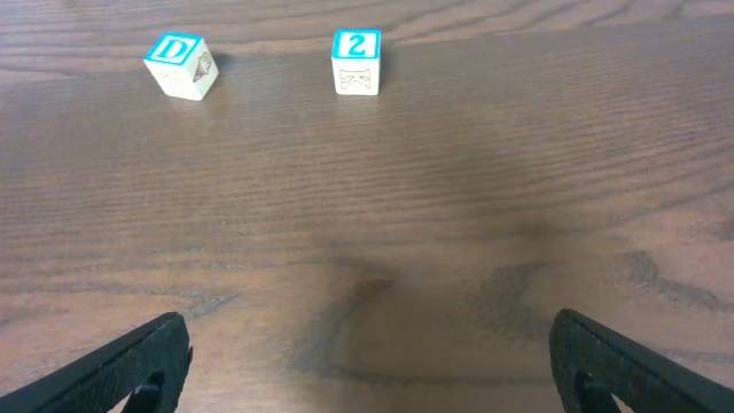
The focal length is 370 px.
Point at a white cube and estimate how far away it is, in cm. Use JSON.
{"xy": [179, 61], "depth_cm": 23.7}
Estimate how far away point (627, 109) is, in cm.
24.3
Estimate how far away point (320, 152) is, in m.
0.23
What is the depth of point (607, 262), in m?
0.19
